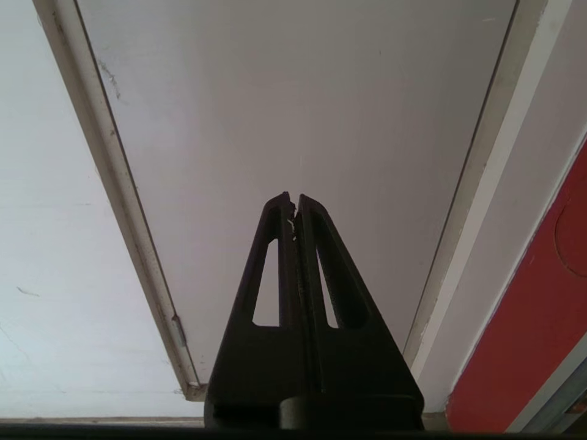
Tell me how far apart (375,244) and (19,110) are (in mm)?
578

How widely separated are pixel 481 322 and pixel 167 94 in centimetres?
71.5

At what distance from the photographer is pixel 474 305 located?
30.83 inches

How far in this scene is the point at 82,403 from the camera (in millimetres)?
1004

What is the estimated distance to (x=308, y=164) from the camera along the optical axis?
23.61 inches

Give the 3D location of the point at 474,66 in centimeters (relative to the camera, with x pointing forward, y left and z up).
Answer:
(52.3, -22.6, 19.3)

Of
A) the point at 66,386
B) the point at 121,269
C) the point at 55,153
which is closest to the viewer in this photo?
the point at 55,153

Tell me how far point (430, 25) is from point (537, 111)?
179mm

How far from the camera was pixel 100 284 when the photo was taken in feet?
2.305

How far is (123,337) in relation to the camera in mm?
815

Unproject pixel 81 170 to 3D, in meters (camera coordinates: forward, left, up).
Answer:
(0.546, 0.306, 0.071)

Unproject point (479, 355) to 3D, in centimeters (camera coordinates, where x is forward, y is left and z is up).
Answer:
(84.8, -37.9, -27.9)

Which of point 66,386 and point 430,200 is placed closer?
point 430,200

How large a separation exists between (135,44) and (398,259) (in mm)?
551

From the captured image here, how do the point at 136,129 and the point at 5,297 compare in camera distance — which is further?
the point at 5,297

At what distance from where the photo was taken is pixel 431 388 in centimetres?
99.5

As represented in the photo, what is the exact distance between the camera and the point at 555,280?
61.6 cm

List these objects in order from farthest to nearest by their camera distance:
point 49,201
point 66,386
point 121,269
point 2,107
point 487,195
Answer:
point 66,386 → point 121,269 → point 487,195 → point 49,201 → point 2,107

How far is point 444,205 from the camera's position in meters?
0.669

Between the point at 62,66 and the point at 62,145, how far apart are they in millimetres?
111

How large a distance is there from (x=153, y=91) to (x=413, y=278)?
1.866 ft

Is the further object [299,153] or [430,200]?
[430,200]

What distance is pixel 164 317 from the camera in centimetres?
81.5
